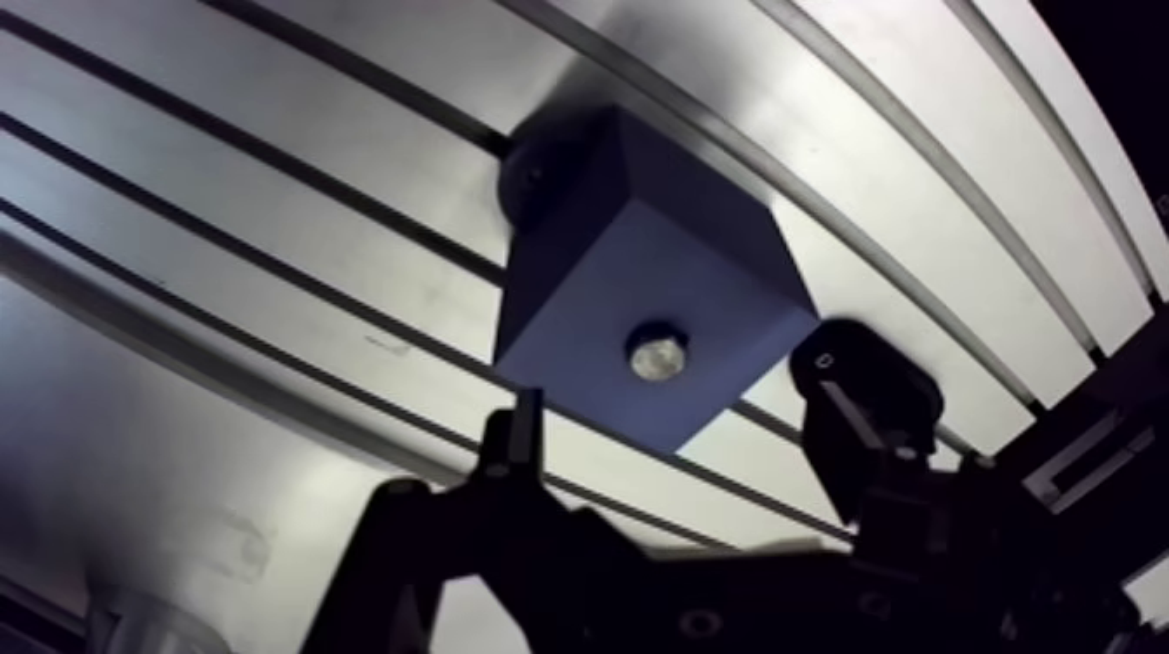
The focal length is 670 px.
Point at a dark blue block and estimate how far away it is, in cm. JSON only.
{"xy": [651, 246], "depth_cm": 17.9}
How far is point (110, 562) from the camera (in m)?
0.437
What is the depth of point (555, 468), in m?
0.350
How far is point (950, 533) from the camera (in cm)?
12.0
